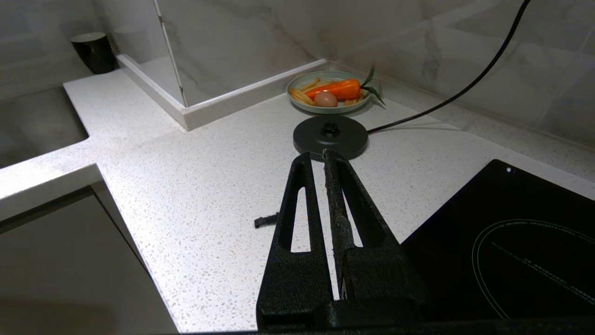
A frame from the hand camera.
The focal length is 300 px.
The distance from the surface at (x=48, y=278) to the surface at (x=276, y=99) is 58 cm.
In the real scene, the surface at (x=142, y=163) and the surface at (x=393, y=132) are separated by 45 cm, point to point.
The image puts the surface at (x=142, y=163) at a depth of 53 cm.
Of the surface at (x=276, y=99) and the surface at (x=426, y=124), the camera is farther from the surface at (x=276, y=99).
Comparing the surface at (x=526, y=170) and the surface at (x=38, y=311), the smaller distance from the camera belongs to the surface at (x=526, y=170).
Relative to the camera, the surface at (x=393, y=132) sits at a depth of 56 cm.
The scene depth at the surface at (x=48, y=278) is 58 cm.
